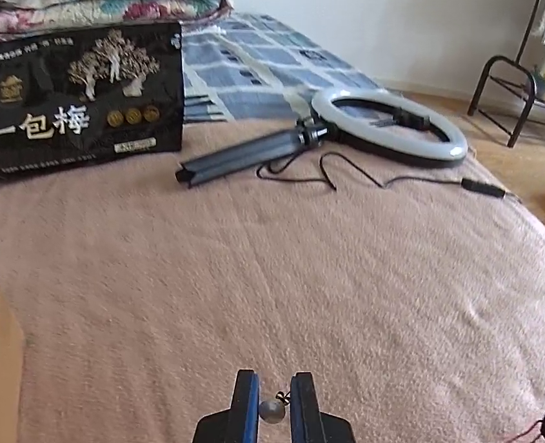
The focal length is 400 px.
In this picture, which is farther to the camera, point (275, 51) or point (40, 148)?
point (275, 51)

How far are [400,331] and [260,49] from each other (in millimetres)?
845

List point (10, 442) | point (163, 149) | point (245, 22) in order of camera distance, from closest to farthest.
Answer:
point (10, 442) < point (163, 149) < point (245, 22)

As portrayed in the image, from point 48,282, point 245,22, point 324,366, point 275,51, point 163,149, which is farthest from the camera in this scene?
point 245,22

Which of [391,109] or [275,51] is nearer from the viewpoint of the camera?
[391,109]

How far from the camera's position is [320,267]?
333 millimetres

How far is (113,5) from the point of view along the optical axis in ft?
2.764

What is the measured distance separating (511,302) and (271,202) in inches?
10.12

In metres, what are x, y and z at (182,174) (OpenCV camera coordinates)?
(-0.091, -0.049, 0.395)

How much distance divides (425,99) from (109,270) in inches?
75.62

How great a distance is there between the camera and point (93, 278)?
11.28 inches

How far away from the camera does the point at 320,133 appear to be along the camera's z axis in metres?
0.505

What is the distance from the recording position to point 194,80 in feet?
2.290

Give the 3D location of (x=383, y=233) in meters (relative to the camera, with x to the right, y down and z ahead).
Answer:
(0.109, 0.010, 0.382)

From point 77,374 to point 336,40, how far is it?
67.78 inches

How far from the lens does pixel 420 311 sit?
30.5cm

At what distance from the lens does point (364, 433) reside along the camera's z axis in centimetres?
21.8

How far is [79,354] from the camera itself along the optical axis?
23.3 cm

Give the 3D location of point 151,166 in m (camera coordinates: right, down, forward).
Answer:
(-0.130, -0.062, 0.417)

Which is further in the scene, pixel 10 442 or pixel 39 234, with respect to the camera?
pixel 39 234

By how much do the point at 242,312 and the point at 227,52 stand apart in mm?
755

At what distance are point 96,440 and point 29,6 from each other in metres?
0.986

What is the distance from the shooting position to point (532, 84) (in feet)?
4.698
